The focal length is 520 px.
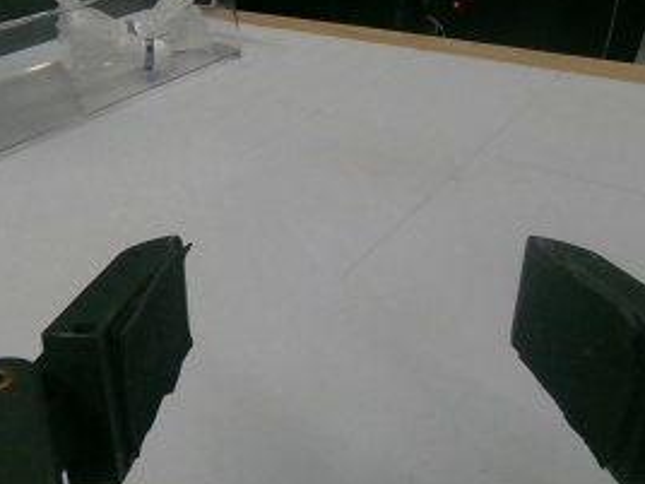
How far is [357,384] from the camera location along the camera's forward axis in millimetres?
181

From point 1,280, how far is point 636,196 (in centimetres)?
31.0

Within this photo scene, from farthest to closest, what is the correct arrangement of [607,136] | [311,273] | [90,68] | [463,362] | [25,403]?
[90,68], [607,136], [311,273], [463,362], [25,403]

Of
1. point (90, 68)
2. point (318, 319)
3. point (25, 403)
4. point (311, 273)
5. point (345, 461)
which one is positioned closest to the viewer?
point (25, 403)

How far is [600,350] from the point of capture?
79 mm

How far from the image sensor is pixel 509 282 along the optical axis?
0.22 m

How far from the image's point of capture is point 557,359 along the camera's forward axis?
0.295ft

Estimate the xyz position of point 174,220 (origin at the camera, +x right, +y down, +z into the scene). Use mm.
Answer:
(-77, -11, 268)

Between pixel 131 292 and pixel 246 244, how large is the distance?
0.558ft

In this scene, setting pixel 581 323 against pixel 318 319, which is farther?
pixel 318 319

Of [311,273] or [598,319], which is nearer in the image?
[598,319]

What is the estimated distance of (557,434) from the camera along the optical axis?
162 mm

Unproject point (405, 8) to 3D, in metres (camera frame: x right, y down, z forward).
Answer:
(0.233, -0.659, 1.500)

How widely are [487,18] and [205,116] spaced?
140.4cm

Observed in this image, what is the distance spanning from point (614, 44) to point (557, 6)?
7.07 inches

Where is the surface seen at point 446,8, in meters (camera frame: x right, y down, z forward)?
(0.375, -0.709, 1.617)

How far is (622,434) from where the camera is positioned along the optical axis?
7.5cm

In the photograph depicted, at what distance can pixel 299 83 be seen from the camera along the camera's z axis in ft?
1.34

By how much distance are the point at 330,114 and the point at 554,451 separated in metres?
0.26

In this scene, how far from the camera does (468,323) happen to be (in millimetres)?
201

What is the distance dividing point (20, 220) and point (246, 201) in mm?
123

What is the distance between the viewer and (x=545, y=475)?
0.499 ft

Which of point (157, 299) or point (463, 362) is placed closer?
point (157, 299)
